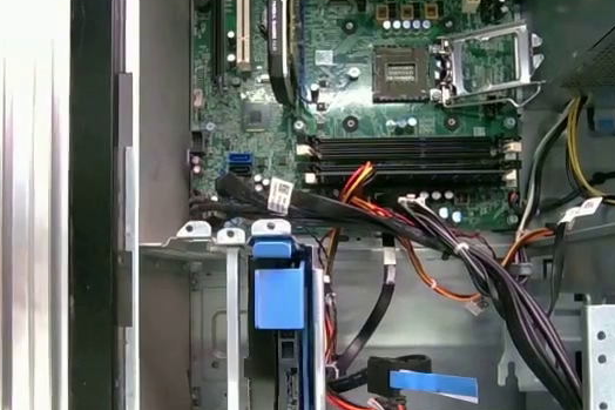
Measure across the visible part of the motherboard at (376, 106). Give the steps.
Actual size ~ 24.1 cm
Edges: (191, 106), (516, 106)
Size in pixels = 516 - 191 = 325 px
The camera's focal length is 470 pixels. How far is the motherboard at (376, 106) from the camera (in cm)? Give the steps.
Depth = focal length * actual size / size in pixels = 470 * 24.1 / 325 = 34.9 cm
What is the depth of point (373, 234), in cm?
35.4
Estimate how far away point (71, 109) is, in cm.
19.1
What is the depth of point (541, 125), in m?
0.354
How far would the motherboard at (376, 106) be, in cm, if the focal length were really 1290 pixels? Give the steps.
Depth = focal length * actual size / size in pixels = 1290 * 24.1 / 325 = 95.7 cm
